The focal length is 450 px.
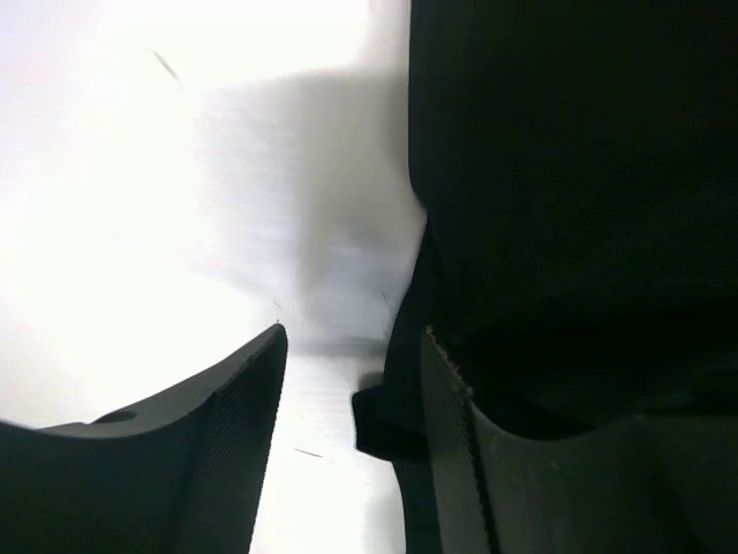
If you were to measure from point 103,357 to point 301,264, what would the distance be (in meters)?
0.11

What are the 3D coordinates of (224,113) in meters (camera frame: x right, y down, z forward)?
(-0.043, -0.049, 0.133)

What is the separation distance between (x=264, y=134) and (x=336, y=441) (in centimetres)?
14.4

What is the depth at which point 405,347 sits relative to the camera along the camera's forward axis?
173mm

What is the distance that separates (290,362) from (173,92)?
0.11 metres

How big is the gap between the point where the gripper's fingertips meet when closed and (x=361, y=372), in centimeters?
4.3

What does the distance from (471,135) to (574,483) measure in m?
0.10

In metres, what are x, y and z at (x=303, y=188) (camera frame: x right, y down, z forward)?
(-0.021, -0.029, 0.144)

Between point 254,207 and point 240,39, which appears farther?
point 254,207

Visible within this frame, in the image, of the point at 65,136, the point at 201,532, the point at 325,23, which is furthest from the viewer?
the point at 65,136

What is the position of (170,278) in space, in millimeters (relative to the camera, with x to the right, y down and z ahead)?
(-74, -1, 168)

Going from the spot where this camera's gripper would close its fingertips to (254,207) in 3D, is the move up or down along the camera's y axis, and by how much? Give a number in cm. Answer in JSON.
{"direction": "up", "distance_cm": 4.1}

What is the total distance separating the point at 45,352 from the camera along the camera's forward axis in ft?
0.65

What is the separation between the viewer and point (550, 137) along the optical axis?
125mm

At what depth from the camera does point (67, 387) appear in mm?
209

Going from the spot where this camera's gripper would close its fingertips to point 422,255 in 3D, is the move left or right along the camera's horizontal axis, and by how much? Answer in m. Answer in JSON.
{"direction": "right", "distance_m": 0.024}

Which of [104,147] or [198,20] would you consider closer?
[198,20]

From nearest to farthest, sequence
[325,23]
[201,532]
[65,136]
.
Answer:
[201,532], [325,23], [65,136]

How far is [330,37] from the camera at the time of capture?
0.12m

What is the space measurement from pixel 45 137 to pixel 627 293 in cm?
18.9

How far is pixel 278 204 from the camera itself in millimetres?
148

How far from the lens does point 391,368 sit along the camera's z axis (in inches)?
7.11

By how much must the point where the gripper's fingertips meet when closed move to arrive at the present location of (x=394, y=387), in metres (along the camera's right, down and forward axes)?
(0.017, 0.026, 0.035)

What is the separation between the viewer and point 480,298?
0.501ft

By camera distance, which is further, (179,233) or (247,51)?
(179,233)

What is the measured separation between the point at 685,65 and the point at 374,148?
81mm

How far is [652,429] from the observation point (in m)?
0.03
